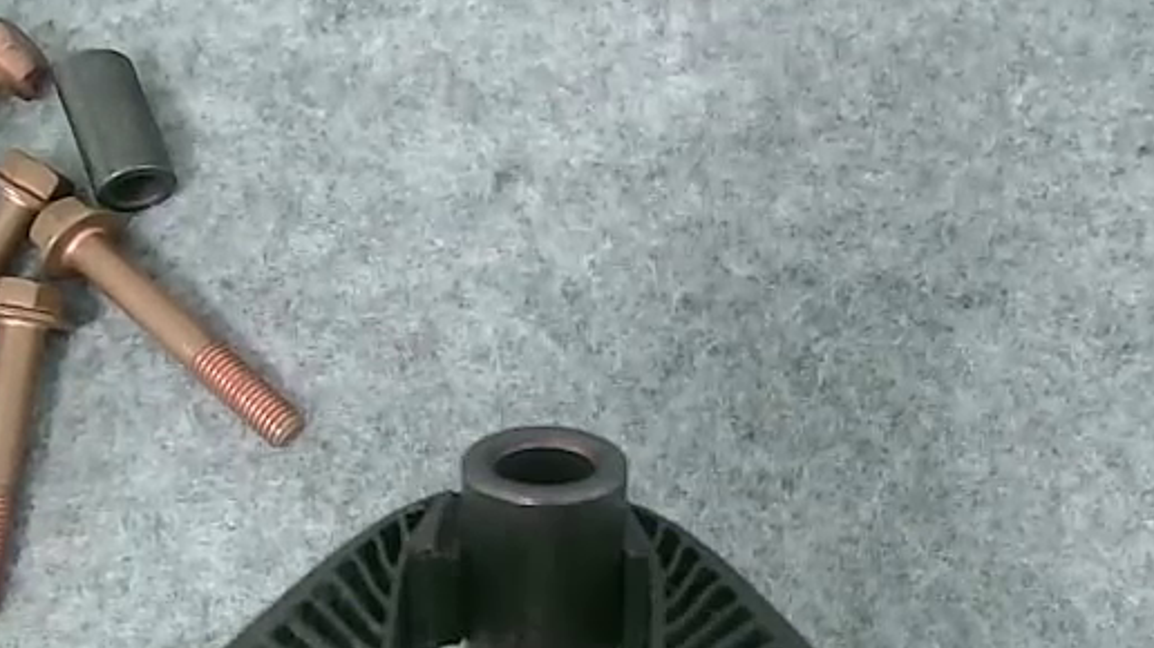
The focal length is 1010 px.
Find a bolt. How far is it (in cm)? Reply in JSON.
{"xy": [72, 233], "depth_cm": 22.6}
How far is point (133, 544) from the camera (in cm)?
22.4
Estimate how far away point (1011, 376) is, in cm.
22.3
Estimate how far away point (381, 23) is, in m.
0.250
